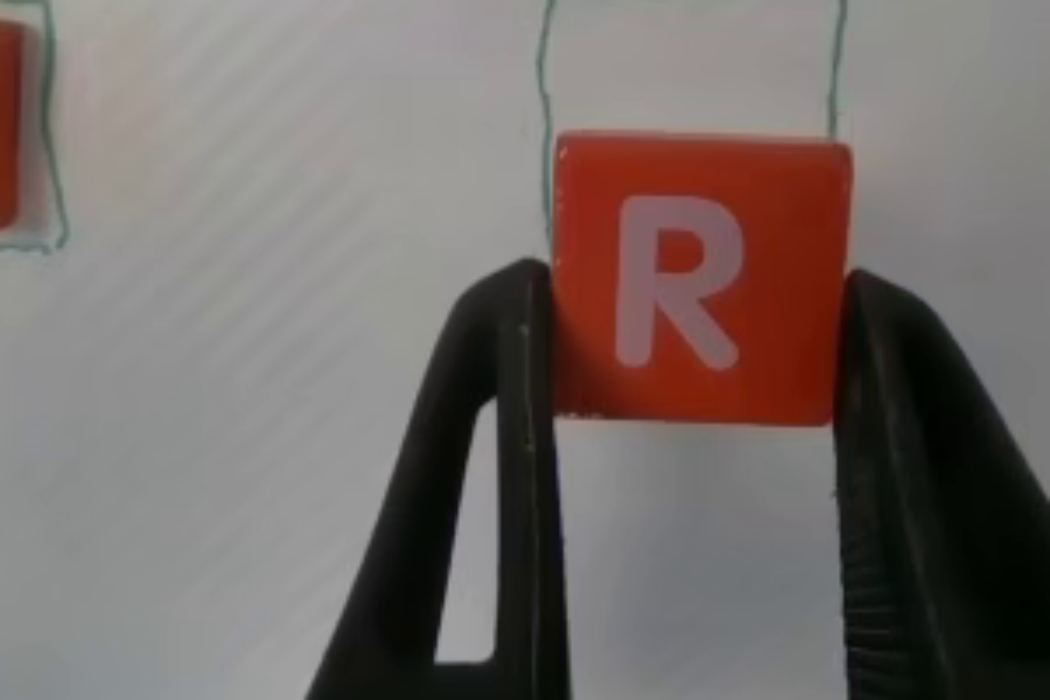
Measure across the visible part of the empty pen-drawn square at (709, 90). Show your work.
Actual size ≈ 4.2 cm
Endpoints: (541, 106), (837, 79)
Size in pixels = sqrt((837 - 541)^2 + (106 - 79)^2) = 297 px
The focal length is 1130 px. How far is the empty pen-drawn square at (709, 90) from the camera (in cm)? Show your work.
Depth = focal length * actual size / size in pixels = 1130 * 4.2 / 297 = 16.0 cm
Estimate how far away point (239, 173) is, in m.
0.164
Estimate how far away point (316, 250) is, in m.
0.167
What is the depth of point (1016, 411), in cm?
17.5
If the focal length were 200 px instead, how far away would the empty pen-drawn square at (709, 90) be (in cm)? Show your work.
Depth = focal length * actual size / size in pixels = 200 * 4.2 / 297 = 2.8 cm
